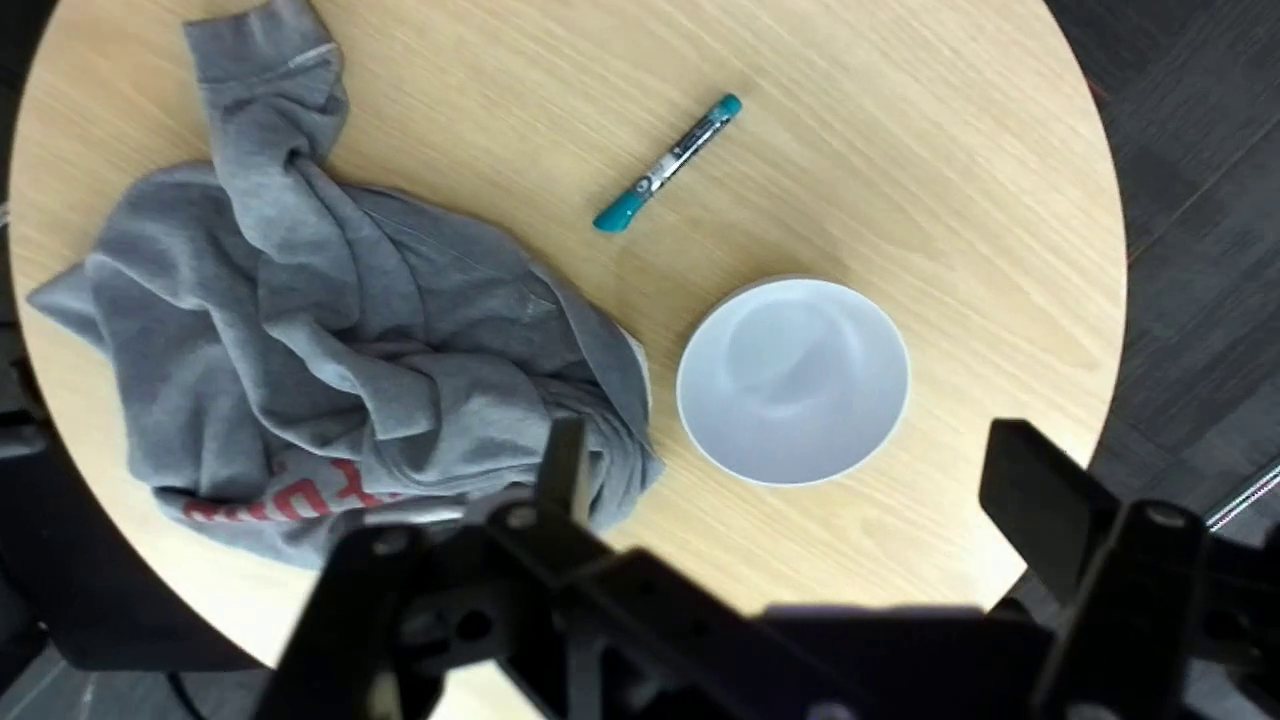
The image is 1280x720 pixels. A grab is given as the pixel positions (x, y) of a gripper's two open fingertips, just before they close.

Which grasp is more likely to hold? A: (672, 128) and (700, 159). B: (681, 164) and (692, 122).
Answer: A

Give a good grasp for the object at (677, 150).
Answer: [[649, 147], [683, 184]]

